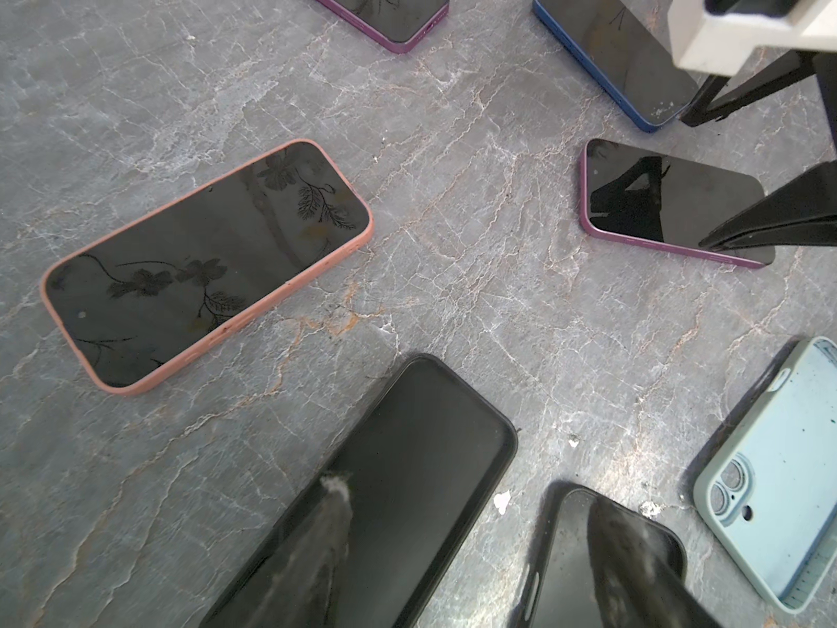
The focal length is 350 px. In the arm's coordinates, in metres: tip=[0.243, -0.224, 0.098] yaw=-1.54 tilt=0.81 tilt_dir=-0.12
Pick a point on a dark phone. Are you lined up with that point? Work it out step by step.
Dark phone: pixel (417, 462)
Where the gripper would land, going straight down: (438, 478)
Error right in the image ~ -0.011 m
Error up in the image ~ 0.007 m
Image right, in the arm's axes = (cos(yaw), sin(yaw)) = (cos(-1.54), sin(-1.54)) = (0.031, -1.000)
Image up, in the arm's axes = (-sin(yaw), cos(yaw)) = (1.000, 0.031)
Move = error right * image right + error up * image up = -0.011 * (0.031, -1.000) + 0.007 * (1.000, 0.031) = (0.007, 0.011) m
Target = tip + move = (0.243, -0.224) + (0.007, 0.011) = (0.250, -0.213) m
Length of the move = sqrt(0.007**2 + 0.011**2) = 0.013 m
Lined up (within 0.02 m)? 0.013 < 0.02, so yes
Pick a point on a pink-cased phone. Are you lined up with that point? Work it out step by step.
Pink-cased phone: pixel (205, 266)
Where the gripper would land, going straight down: (438, 478)
Error right in the image ~ -0.123 m
Error up in the image ~ 0.098 m
Image right, in the arm's axes = (cos(yaw), sin(yaw)) = (cos(-1.54), sin(-1.54)) = (0.031, -1.000)
Image up, in the arm's axes = (-sin(yaw), cos(yaw)) = (1.000, 0.031)
Move = error right * image right + error up * image up = -0.123 * (0.031, -1.000) + 0.098 * (1.000, 0.031) = (0.094, 0.126) m
Target = tip + move = (0.243, -0.224) + (0.094, 0.126) = (0.337, -0.098) m
Length of the move = sqrt(0.094**2 + 0.126**2) = 0.157 m
Lined up (within 0.02 m)? 0.157 >= 0.02, so no
